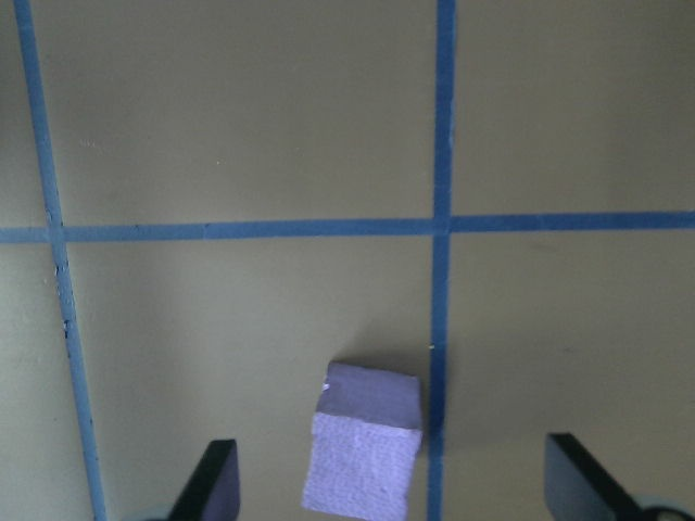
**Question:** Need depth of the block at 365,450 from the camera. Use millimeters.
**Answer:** About 276 mm

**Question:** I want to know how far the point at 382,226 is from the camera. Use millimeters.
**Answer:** About 311 mm

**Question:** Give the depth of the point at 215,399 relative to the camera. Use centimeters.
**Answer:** About 34.9 cm

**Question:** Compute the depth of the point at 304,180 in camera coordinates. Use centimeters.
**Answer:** About 31.0 cm

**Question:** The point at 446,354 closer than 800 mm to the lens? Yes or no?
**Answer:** Yes

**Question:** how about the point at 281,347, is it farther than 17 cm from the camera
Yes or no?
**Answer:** Yes

